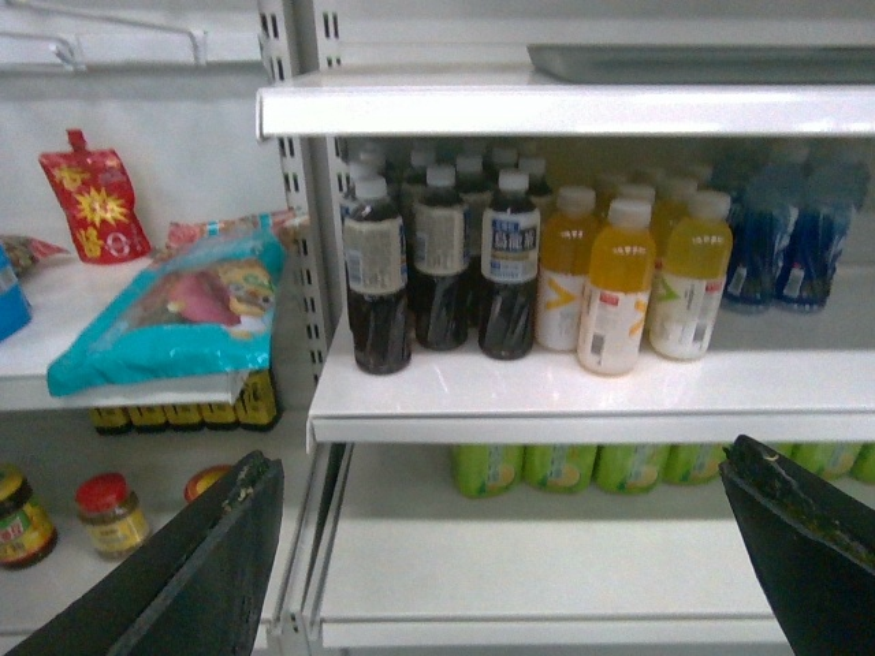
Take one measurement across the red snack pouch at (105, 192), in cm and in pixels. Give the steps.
True span ≈ 9.1 cm
Edge pixels: (64, 210), (130, 182)
Span in the image = √((130 − 64)² + (210 − 182)²) = 72 px
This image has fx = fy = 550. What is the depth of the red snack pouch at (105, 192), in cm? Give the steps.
Depth = focal length × true span / span in the image = 550 × 9.1 / 72 = 69.5 cm
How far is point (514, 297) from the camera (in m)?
0.598
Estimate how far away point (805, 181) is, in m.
0.677
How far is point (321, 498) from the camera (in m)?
0.809
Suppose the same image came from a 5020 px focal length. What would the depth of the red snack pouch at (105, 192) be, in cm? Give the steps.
Depth = focal length × true span / span in the image = 5020 × 9.1 / 72 = 634.5 cm
